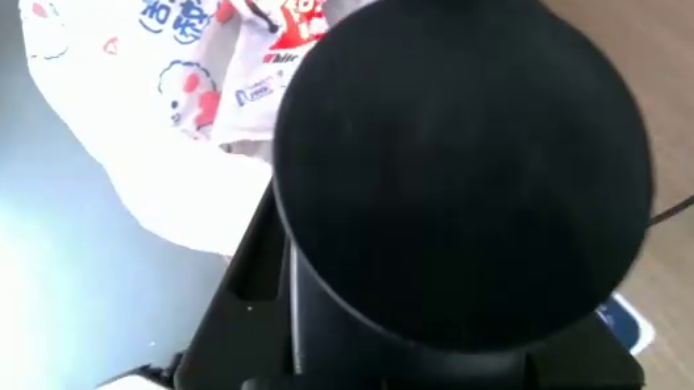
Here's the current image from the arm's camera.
(1) Distance from camera to the point at (95,27) minus distance to the point at (182,191): what is it, in m? Format: JSON
Solution: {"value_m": 0.060}
(2) Tell me if the point at (681,330) is nearer to the camera than 0.5m. Format: JSON
Solution: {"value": true}
(3) From where this photo was taken, how far away is the point at (182,113), in m? Format: JSON
Solution: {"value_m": 0.362}
(4) How far away from the viewer does the point at (144,92) sit, in m? Format: JSON
Solution: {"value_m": 0.329}
(5) Please tell me the depth of the point at (241,65) as seen from the camera. Answer in m. Format: JSON
Solution: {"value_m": 0.340}
(6) Check whether the distance from the camera to the point at (661,228) is below 0.7m. Format: JSON
Solution: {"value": true}
